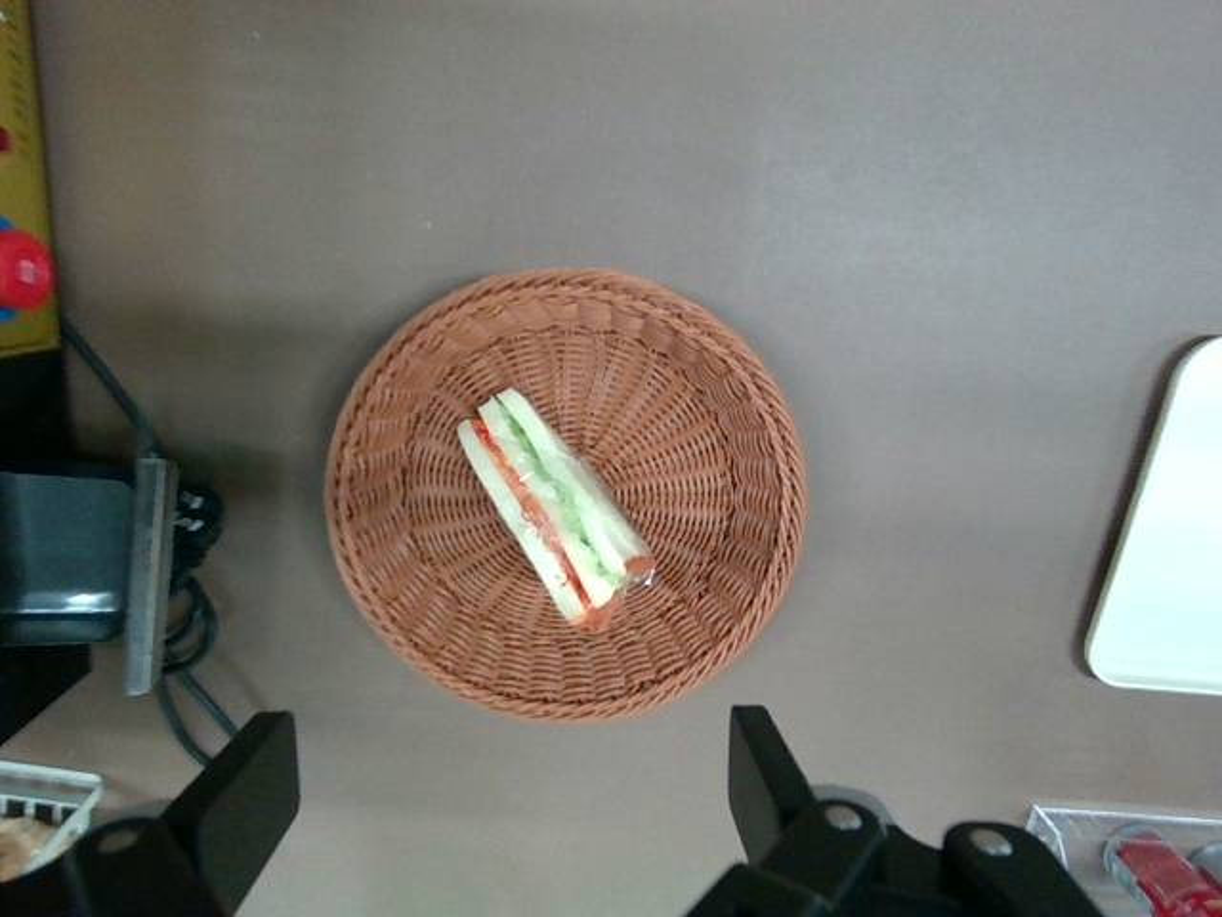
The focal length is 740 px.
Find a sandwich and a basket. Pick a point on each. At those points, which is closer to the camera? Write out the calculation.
Sandwich: at (583, 549), depth ≈ 39.8 cm
Basket: at (659, 396), depth ≈ 47.7 cm
Compare the depths: 39.8 < 47.7
Answer: sandwich
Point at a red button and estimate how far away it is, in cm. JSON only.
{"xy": [20, 295], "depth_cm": 39.6}
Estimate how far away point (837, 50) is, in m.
0.437
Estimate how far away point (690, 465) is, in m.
0.490
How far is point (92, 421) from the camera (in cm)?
48.2
